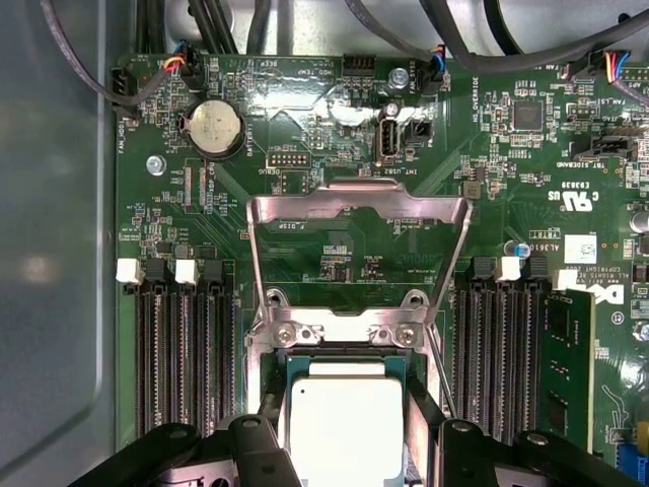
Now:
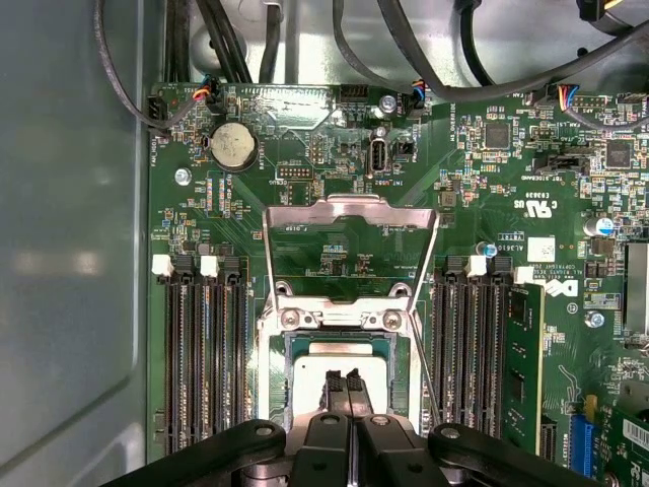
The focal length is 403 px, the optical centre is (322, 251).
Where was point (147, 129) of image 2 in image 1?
[112, 108]
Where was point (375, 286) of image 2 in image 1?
[385, 294]
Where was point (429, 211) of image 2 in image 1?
[458, 200]
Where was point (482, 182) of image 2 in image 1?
[510, 170]
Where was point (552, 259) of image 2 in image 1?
[593, 260]
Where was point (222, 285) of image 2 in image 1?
[203, 294]
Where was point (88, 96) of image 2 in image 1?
[25, 59]
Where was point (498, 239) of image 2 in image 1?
[529, 238]
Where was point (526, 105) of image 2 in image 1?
[562, 78]
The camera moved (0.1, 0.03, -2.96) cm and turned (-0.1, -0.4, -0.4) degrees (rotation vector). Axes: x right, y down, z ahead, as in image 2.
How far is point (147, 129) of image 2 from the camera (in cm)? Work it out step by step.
In image 1: (112, 108)
Lens distortion: small
Corrected for the turn = (112, 108) rotated by (0.1, 0.4, 0.4) degrees = (116, 106)
Disparity in x = 116 - 147 = -31 px
Pixels from centre = 116 - 322 = -206 px
Depth = (focal length * move right - pixels from centre * move ahead) / disparity = (403 * 0.1 - (-206) * (-2.96)) / (-31) = (40.3 - 609.76) / (-31) = -569.46 / (-31) = 18.4 cm
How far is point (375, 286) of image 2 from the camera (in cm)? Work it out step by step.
In image 1: (385, 294)
Lens distortion: small
Corrected for the turn = (385, 294) rotated by (0.1, 0.4, 0.4) degrees = (388, 294)
Disparity in x = 388 - 375 = 13 px
Pixels from centre = 388 - 322 = 66 px
Depth = (focal length * move right - pixels from centre * move ahead) / disparity = (403 * 0.1 - 66 * (-2.96)) / 13 = (40.3 - (-195.36)) / 13 = 235.66 / 13 = 18.1 cm
